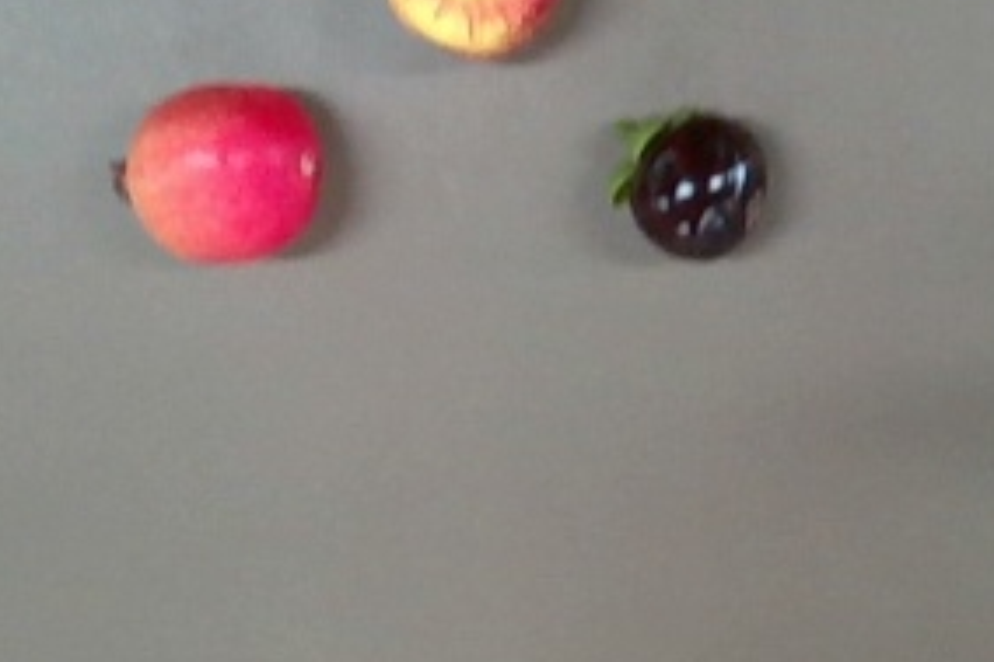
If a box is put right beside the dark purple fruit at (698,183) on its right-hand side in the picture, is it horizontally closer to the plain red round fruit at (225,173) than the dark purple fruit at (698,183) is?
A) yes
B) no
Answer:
B) no
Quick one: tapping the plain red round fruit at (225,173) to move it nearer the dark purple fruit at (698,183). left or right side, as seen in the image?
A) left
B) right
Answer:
A) left
